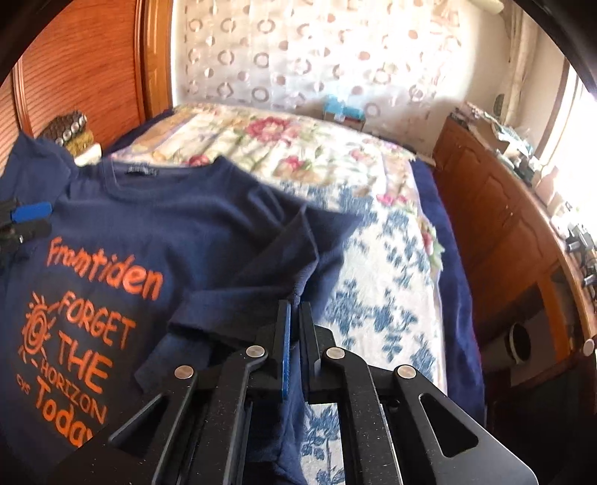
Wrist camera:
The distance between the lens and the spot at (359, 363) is 2.8 inches.
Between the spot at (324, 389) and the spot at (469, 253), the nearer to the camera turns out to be the spot at (324, 389).
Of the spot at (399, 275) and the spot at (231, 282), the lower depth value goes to the spot at (231, 282).
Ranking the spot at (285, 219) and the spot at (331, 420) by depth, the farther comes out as the spot at (285, 219).
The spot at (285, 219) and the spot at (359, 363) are 5.7 inches apart.
